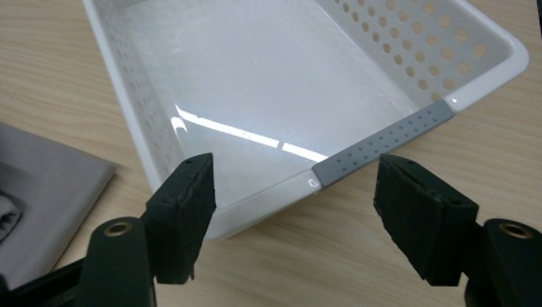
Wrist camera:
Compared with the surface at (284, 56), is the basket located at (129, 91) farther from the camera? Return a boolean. false
